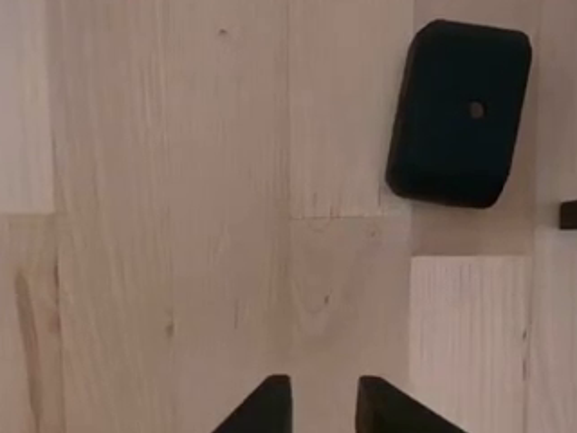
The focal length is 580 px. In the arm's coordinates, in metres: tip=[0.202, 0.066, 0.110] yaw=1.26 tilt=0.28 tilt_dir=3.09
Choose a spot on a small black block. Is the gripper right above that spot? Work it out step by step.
Small black block: at (466, 71)
Spot straight below the gripper: (319, 318)
Error right in the picture ≈ 0.050 m
Error up in the picture ≈ 0.091 m
Picture right, in the arm's axes = (cos(yaw), sin(yaw)) = (cos(1.26), sin(1.26)) = (0.306, 0.952)
Picture up, in the arm's axes = (-sin(yaw), cos(yaw)) = (-0.952, 0.306)
Move = error right * picture right + error up * picture up = 0.050 * (0.306, 0.952) + 0.091 * (-0.952, 0.306) = (-0.071, 0.075) m
New position = tip + move = (0.202, 0.066) + (-0.071, 0.075) = (0.131, 0.141) m
Length of the move = sqrt((-0.071)^2 + 0.075^2) = 0.103 m
Lined up (within 0.02 m)? 0.103 >= 0.02, so no
